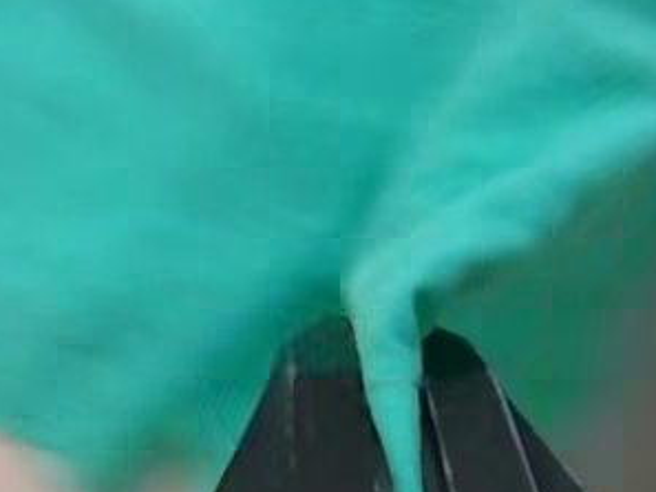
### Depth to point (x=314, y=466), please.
The depth is 6.7 centimetres.

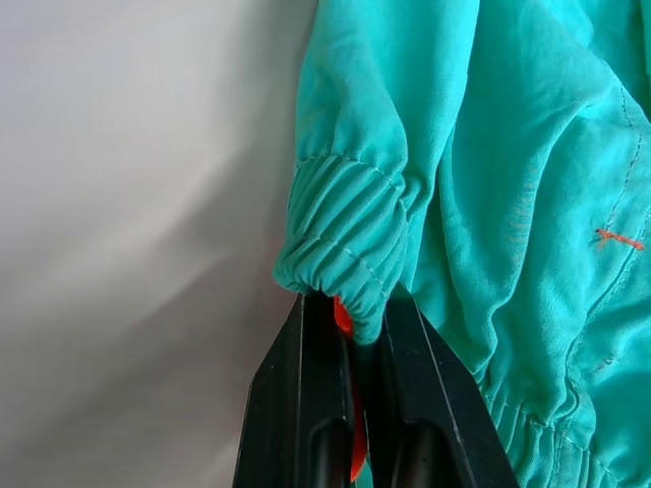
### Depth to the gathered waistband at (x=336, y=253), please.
The depth is 7.0 centimetres.

